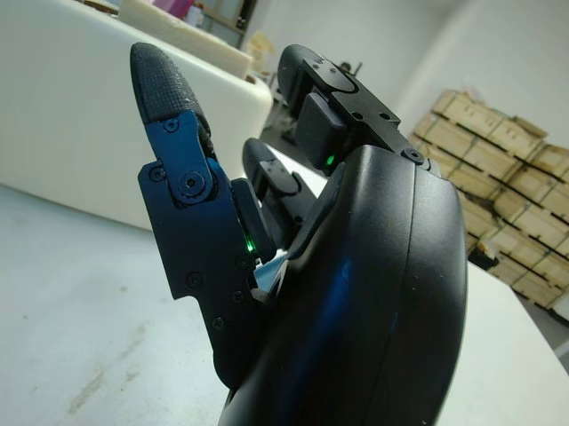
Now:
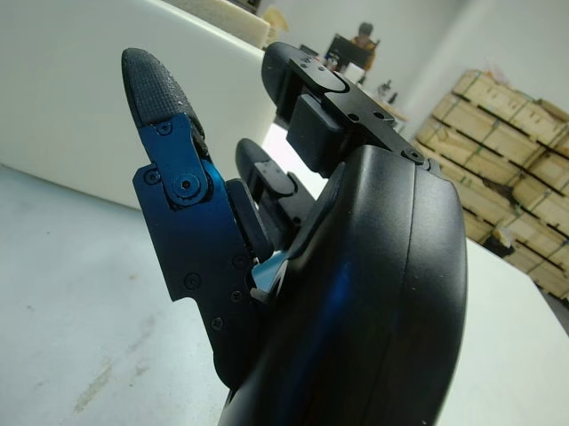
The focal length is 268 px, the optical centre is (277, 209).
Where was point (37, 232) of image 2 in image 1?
[32, 246]
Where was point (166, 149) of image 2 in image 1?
on the gripper
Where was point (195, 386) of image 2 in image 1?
[183, 390]
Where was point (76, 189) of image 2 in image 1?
[70, 206]
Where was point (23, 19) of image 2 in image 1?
[26, 51]
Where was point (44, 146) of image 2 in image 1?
[41, 166]
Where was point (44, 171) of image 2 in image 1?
[40, 189]
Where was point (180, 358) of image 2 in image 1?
[169, 365]
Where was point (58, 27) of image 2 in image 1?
[59, 58]
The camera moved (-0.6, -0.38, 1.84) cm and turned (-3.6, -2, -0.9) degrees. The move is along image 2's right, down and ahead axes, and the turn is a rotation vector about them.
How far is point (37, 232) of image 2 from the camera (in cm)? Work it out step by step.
In image 1: (32, 246)
Lens distortion: small
With the camera's turn undone = (32, 246) rotated by (3.6, 2, 0.9) degrees = (50, 224)
Shift in x = 50 - 37 = 13 px
Pixels from centre = 50 - 277 = -227 px
Depth = (focal length * move right - pixels from centre * move ahead) / shift = (268 * (-0.6) - (-227) * 1.84) / 13 = (-160.8 - (-417.68)) / 13 = 256.88 / 13 = 19.8 cm
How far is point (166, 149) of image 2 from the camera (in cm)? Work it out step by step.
In image 1: it moves with the camera, so can't triangulate
Depth by eye: about 7.2 cm
